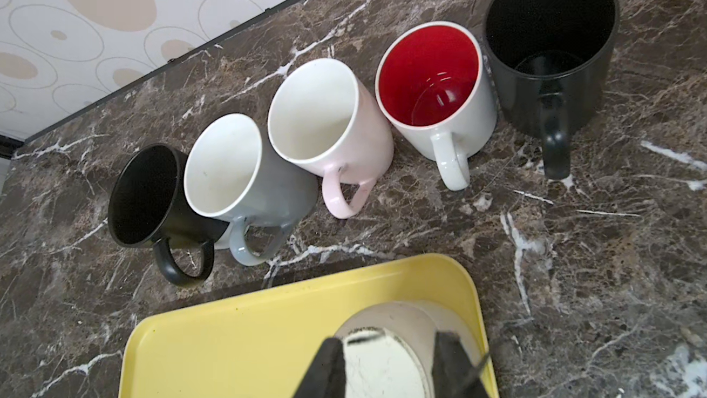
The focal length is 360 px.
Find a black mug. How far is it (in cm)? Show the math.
Pixel: (143, 187)
Endpoints: (119, 175), (214, 245)
Size in the image = sqrt((214 - 119)**2 + (245 - 175)**2) = 118 px
Actual size ~ 10.9 cm
Distance = focal length * actual size / size in the image = 360 * 10.9 / 118 = 33.3 cm
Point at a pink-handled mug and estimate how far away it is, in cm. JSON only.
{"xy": [327, 121], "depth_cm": 32.7}
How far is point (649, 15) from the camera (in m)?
0.299
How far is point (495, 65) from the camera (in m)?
0.236
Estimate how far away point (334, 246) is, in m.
0.345
